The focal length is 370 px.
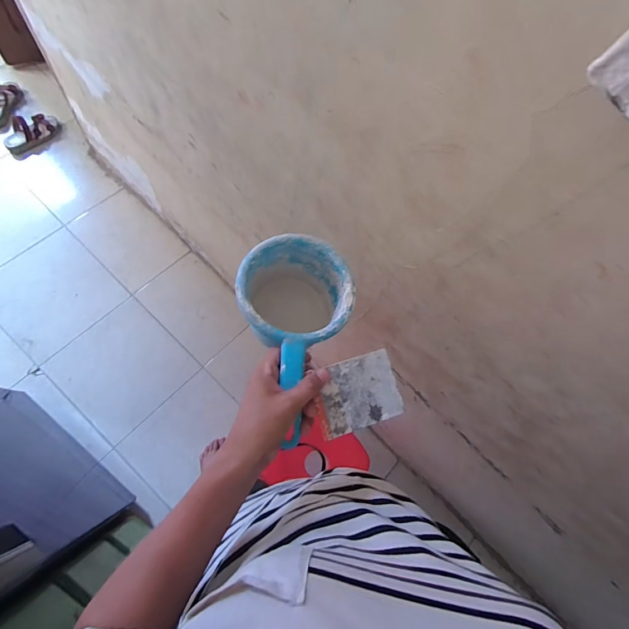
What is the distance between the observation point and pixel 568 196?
35.8 cm

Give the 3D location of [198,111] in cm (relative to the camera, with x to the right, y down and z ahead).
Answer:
(-23.4, -41.3, 75.7)

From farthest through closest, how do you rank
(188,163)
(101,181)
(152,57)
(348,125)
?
(101,181) > (188,163) > (152,57) > (348,125)

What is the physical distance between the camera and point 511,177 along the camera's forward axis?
0.39 meters

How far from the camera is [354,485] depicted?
45.9 cm

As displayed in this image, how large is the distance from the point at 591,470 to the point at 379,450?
0.94m

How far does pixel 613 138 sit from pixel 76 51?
1.26 meters

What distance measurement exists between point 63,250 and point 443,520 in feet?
6.32

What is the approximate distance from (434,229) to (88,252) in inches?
59.59

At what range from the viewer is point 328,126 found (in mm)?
522

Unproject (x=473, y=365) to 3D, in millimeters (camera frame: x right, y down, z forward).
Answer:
(293, 95, 688)

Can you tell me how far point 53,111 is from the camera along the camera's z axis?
1.72 meters

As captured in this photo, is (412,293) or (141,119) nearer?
(412,293)

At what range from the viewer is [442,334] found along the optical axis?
0.69 m

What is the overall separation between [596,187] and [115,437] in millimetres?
1577

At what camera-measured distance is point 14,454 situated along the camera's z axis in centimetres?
139.8

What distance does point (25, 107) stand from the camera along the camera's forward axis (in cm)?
167.9

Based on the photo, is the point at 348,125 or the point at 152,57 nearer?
the point at 348,125

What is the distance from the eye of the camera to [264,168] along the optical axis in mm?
732

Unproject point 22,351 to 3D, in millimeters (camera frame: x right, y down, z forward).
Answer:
(-1146, 145, 1466)

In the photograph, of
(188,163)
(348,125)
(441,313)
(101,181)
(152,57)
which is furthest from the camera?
(101,181)

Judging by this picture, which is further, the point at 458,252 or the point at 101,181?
the point at 101,181

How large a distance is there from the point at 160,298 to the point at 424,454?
1.21 meters
